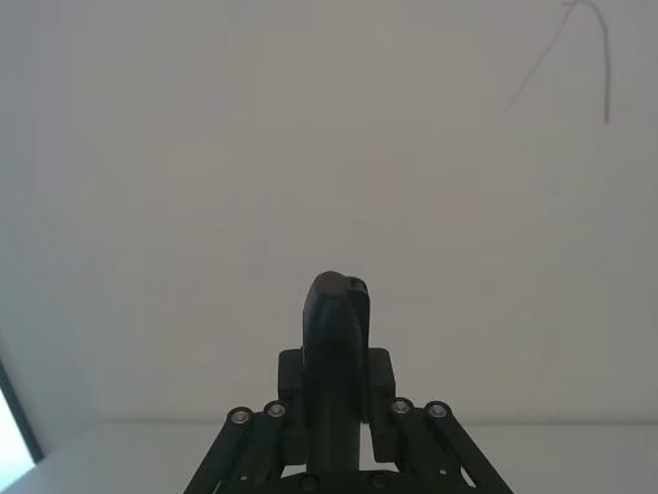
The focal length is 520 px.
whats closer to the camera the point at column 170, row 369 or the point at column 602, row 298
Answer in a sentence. Of the point at column 602, row 298 and the point at column 170, row 369, the one nearer the lens is the point at column 602, row 298.
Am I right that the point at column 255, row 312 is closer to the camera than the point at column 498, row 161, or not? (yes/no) No
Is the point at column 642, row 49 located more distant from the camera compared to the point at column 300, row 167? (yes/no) No
